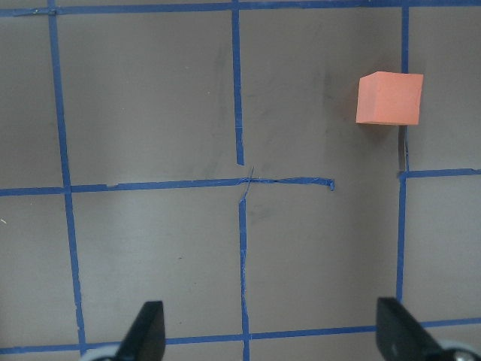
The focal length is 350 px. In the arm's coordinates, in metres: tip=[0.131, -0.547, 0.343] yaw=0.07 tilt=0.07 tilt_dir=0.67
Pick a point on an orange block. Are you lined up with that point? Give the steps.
Orange block: at (389, 95)
Going straight down, the gripper lands at: (238, 206)
Gap right in the image ~ 0.193 m
Gap up in the image ~ 0.144 m
Image right, in the arm's axes = (cos(yaw), sin(yaw)) = (cos(0.07), sin(0.07)) = (0.998, 0.070)
Image up, in the arm's axes = (-sin(yaw), cos(yaw)) = (-0.070, 0.998)
Move = gap right * image right + gap up * image up = 0.193 * (0.998, 0.070) + 0.144 * (-0.070, 0.998) = (0.183, 0.157) m
Goal = tip + move = (0.131, -0.547) + (0.183, 0.157) = (0.314, -0.390) m
Distance to move = sqrt(0.183**2 + 0.157**2) = 0.241 m
Lined up (within 0.02 m)? 0.241 >= 0.02, so no
